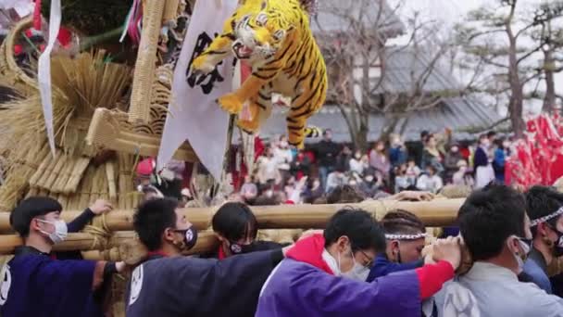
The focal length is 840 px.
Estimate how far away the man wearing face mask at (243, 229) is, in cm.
341.8
